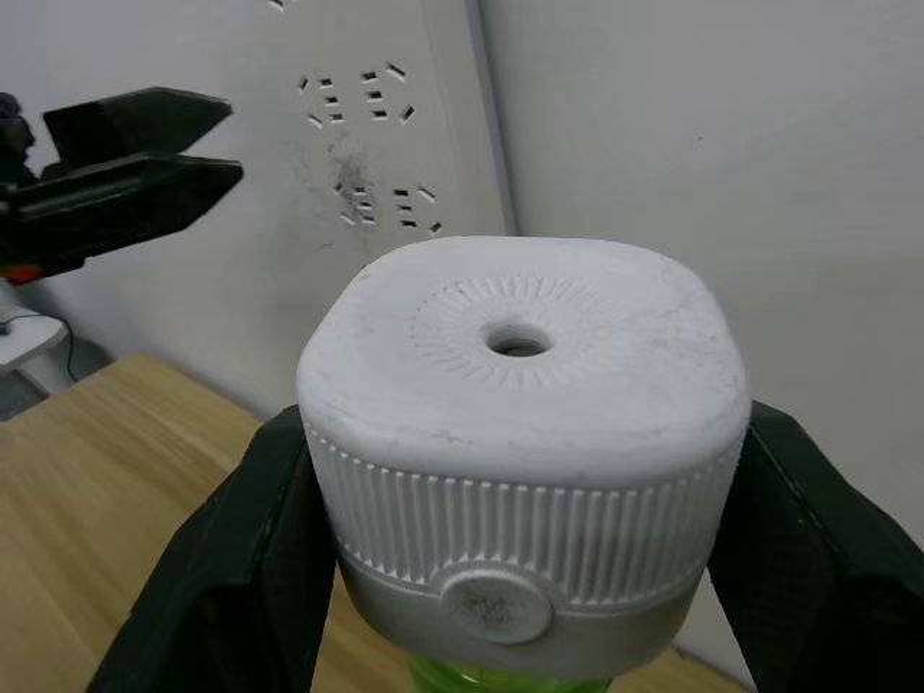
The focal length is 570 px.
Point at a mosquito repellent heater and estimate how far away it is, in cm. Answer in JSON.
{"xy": [523, 433], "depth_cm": 5.8}
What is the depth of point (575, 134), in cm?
19.0
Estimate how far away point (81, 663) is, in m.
0.369
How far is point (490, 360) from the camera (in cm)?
7.0
